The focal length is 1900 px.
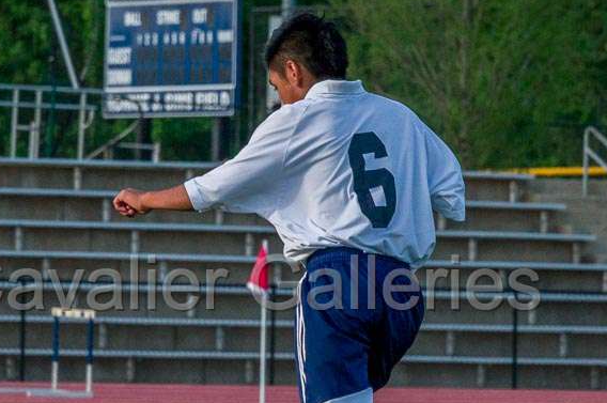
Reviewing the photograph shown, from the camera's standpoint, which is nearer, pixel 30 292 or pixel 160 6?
pixel 30 292

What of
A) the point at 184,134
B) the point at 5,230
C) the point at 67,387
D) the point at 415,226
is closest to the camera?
the point at 415,226

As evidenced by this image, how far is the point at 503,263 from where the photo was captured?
1096 inches

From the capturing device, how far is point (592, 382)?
2639 centimetres

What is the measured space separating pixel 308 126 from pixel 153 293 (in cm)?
1936

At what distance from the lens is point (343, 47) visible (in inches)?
278

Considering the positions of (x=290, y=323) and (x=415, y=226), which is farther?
(x=290, y=323)

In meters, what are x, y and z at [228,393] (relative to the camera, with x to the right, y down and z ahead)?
(-0.90, 2.30, 22.64)

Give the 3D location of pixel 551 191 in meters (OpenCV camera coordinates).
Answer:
(4.12, -0.16, 31.72)

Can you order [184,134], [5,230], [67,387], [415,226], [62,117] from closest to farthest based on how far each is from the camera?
[415,226]
[67,387]
[5,230]
[62,117]
[184,134]

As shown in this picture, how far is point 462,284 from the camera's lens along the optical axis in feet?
89.4

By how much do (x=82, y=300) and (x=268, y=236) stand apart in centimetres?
342

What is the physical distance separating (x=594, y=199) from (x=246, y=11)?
2670 cm

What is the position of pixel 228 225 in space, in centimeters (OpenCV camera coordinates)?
(-113, 35, 2863)

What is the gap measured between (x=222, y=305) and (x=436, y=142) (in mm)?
19913

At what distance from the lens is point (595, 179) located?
35.2m

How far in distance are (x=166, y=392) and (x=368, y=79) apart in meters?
18.2

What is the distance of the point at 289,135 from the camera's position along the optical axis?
22.6 feet

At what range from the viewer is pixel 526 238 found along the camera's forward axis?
93.4 feet

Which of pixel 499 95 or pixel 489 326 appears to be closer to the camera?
pixel 489 326

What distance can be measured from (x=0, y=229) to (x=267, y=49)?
827 inches

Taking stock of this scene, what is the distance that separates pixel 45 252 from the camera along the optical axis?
26805 mm

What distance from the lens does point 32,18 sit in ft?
187
